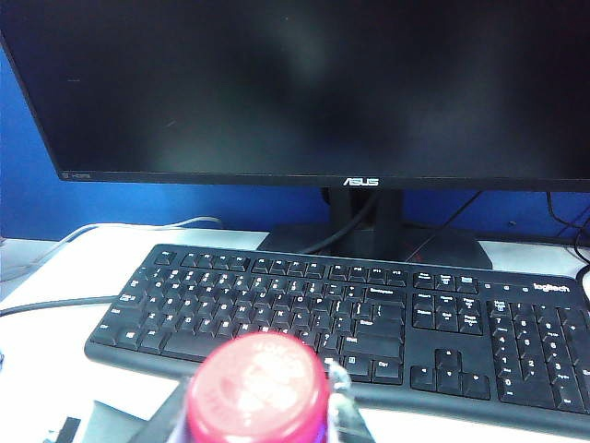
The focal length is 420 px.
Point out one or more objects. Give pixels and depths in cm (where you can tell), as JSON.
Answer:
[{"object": "keyboard", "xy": [369, 324], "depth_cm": 37.2}, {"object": "red cap", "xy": [257, 388]}]

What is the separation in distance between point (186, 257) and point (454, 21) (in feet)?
1.128

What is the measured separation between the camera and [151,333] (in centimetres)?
39.2

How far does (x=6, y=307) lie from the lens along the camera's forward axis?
470 millimetres

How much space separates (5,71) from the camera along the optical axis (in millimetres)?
526

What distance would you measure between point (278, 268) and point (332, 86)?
19.7cm

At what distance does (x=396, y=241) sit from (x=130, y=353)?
0.284 metres

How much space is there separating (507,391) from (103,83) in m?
0.410

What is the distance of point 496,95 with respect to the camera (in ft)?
1.004

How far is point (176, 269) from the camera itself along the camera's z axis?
18.01 inches

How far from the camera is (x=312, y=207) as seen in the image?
546mm

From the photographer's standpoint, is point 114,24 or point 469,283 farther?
point 469,283

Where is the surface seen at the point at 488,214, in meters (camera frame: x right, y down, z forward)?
(0.232, -0.007, 0.521)

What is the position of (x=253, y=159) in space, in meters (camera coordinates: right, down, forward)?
(-0.042, -0.054, 0.374)

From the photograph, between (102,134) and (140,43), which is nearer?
(140,43)

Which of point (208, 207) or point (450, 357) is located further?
point (208, 207)

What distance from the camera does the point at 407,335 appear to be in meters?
0.361

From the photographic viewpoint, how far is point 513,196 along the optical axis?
502 mm
